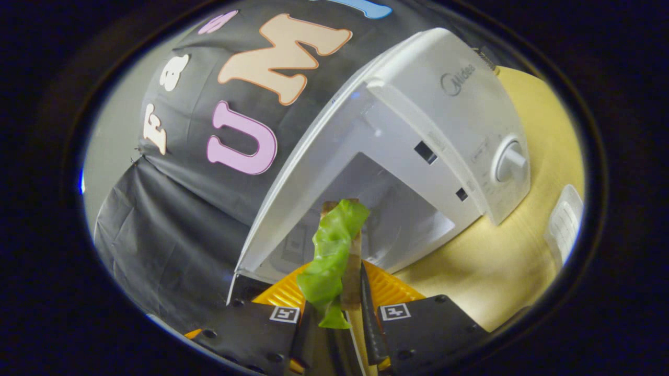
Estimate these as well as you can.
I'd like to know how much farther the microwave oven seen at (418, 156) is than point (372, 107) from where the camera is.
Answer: About 20 millimetres.
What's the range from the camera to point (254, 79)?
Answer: About 358 millimetres.
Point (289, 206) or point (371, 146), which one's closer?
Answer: Point (371, 146).
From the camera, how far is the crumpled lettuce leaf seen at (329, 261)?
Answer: About 98 millimetres.
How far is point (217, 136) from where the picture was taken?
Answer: About 493 millimetres.
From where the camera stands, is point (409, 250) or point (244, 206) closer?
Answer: Point (409, 250).
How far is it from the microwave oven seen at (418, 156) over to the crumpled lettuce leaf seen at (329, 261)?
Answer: About 101 millimetres.
